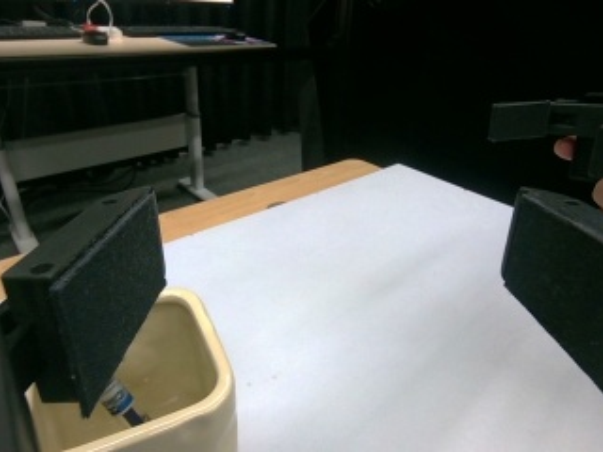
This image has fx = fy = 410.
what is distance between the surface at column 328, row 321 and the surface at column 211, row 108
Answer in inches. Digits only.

92.9

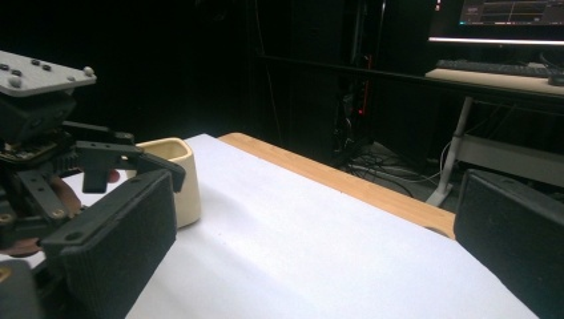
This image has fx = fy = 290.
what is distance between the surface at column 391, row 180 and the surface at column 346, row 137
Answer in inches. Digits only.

16.7

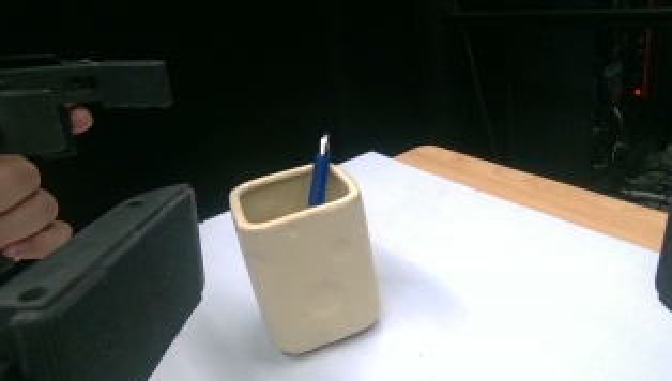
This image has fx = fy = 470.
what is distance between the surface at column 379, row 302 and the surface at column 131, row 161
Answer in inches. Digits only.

36.5

